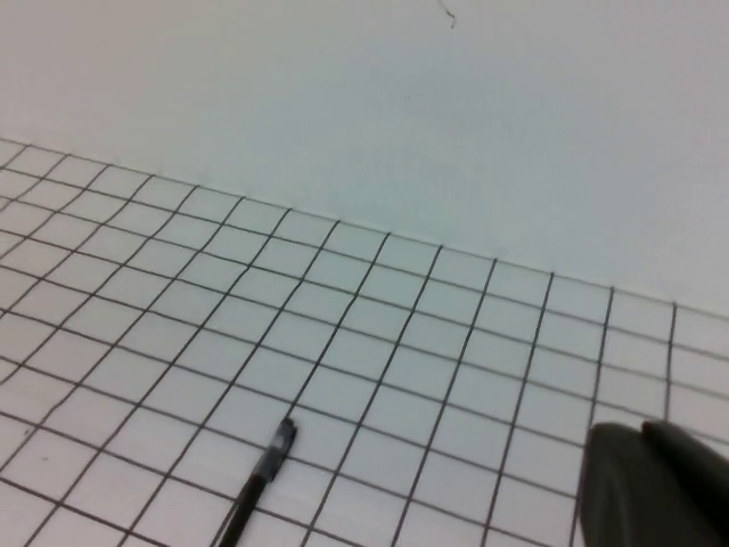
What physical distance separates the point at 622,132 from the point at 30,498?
1.621 feet

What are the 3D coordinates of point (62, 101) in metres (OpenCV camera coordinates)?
(-0.311, -0.194, 0.723)

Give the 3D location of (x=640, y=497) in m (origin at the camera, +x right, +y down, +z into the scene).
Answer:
(0.037, 0.028, 0.092)

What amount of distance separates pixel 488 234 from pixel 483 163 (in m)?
0.078

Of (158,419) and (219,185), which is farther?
(219,185)

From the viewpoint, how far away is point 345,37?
0.556 meters

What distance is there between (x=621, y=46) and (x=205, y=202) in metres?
0.429

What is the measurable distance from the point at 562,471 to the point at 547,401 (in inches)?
2.55

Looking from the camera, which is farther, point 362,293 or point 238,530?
point 362,293

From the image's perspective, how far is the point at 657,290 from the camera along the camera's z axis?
0.620 meters

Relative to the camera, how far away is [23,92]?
733mm

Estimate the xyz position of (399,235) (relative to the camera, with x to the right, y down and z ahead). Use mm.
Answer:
(37, -53, 690)

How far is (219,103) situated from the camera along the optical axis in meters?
0.651

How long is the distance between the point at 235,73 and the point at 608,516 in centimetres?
58.4

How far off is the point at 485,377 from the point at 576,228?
15.4cm

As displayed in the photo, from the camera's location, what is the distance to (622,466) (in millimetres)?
100

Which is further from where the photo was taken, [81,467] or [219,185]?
[219,185]

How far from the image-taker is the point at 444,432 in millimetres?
531

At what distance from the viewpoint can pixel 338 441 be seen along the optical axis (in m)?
0.517

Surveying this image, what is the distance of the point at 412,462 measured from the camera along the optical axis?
1.672 feet

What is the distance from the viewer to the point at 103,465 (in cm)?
48.7
